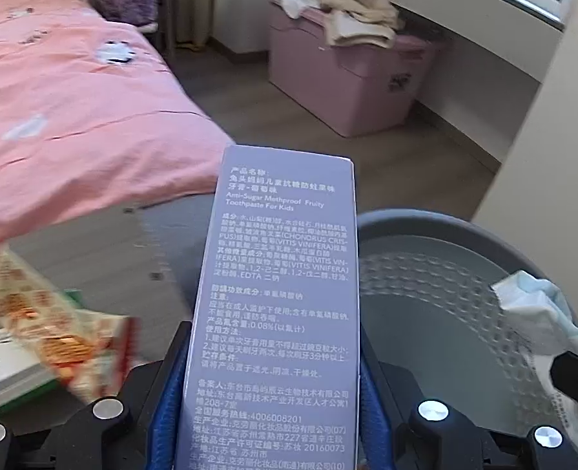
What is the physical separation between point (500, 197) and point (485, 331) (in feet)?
2.685

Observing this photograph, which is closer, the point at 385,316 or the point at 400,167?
the point at 385,316

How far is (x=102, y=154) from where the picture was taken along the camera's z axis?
46.6 cm

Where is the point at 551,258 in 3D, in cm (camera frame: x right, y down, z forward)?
(72.0, 6.1, 91.7)

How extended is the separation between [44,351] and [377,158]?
1472mm

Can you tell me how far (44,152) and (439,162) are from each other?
1493 mm

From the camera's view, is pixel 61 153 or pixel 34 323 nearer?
pixel 34 323

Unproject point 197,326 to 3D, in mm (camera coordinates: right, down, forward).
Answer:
(-23, 23, 96)

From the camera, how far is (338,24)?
1233mm

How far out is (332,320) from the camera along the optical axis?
0.331 feet

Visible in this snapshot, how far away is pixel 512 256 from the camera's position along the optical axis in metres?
0.284

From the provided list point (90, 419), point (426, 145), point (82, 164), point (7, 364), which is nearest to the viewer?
point (90, 419)

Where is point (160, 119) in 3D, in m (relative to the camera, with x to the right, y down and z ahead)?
(-0.189, -0.173, 0.551)

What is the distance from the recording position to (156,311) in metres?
0.239

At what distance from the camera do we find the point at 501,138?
1.534 metres

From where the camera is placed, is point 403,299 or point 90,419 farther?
point 403,299

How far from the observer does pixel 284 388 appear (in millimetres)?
90

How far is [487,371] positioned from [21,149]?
2.083 feet

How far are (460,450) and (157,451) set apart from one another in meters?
0.060

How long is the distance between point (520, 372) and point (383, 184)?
116.2 cm

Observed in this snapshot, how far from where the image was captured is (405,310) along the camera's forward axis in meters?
0.355

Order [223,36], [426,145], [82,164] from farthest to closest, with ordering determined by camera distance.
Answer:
[223,36]
[426,145]
[82,164]

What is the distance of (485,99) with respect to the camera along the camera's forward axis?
1524 millimetres
